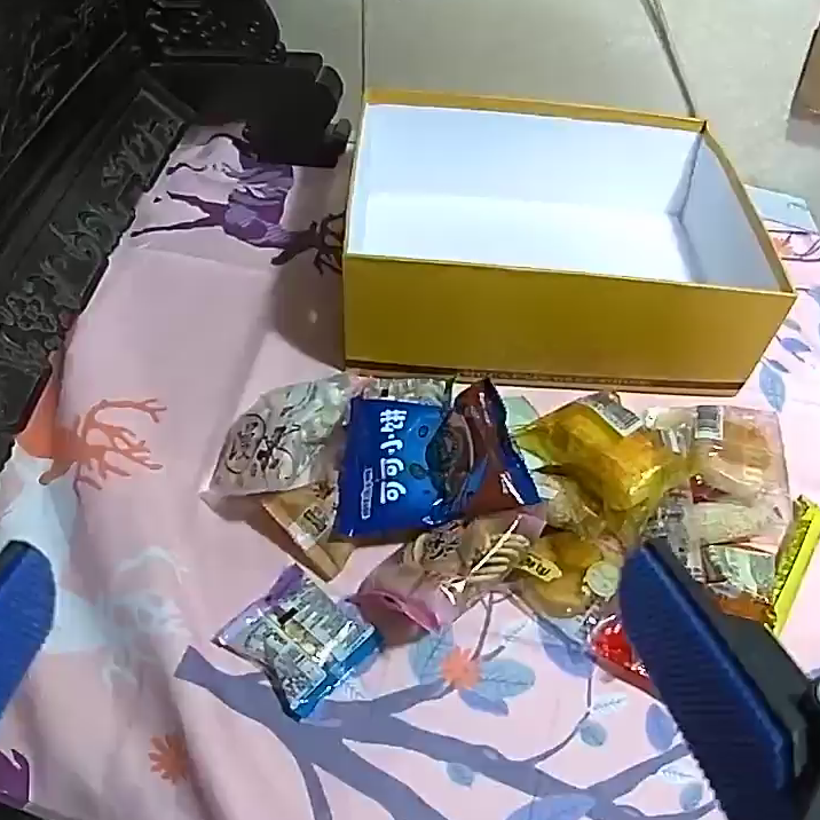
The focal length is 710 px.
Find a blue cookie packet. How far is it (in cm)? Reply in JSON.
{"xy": [419, 467], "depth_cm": 42.5}
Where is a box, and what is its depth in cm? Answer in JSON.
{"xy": [520, 239], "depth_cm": 62.7}
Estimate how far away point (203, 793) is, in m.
0.337
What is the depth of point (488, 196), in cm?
66.1
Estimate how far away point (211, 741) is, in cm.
35.3
